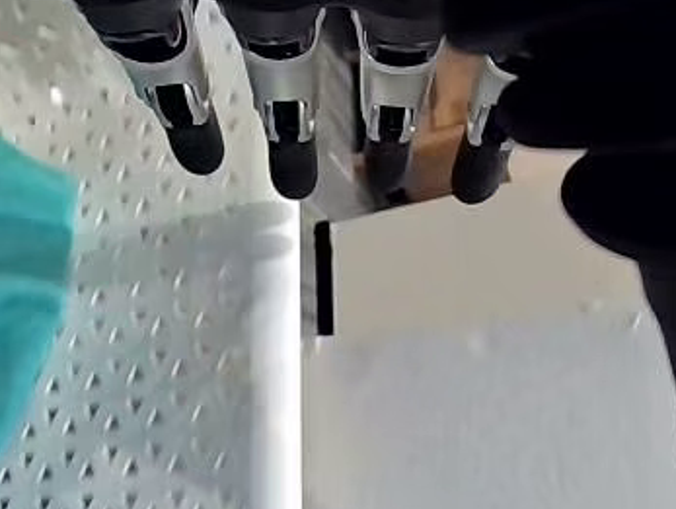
depth from camera for the spot at (675, 316)
1. 0.03 m
2. 0.09 m
3. 0.16 m
4. 0.05 m
4
The spot at (295, 96) further away than the spot at (669, 287)?
1. No
2. Yes
2
So how far away from us is the spot at (300, 166) in this picture?
1. 0.19 m
2. 0.12 m
1
Figure out whether the spot at (373, 8) or the spot at (295, 114) is nearer the camera.
1. the spot at (295, 114)
2. the spot at (373, 8)
2
How far does the camera sit from the spot at (499, 119)?
1. 0.02 m
2. 0.07 m
3. 0.14 m
4. 0.03 m
2
Based on this photo, what's the distance between the spot at (669, 287) and the spot at (295, 96)?
1. 0.07 m
2. 0.23 m
3. 0.13 m
3
